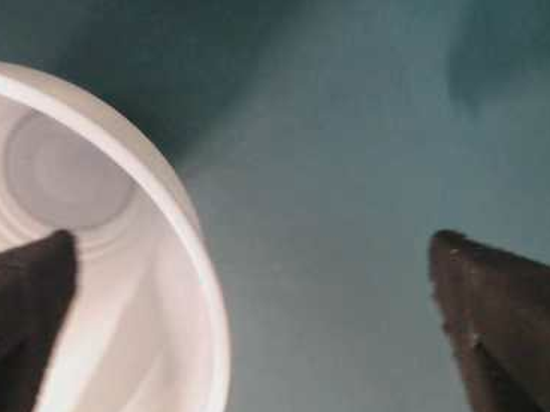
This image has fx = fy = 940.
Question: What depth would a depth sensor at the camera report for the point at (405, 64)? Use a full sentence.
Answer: Looking through the camera, the point at (405, 64) is about 187 mm away.

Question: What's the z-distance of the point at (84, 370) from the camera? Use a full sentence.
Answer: Seen from the camera, the point at (84, 370) lies at a depth of 198 mm.

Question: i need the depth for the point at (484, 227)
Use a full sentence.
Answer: The point at (484, 227) is at a depth of 198 mm.

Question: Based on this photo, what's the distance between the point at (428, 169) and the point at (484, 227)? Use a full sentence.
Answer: The distance separating the point at (428, 169) and the point at (484, 227) is roughly 18 mm.

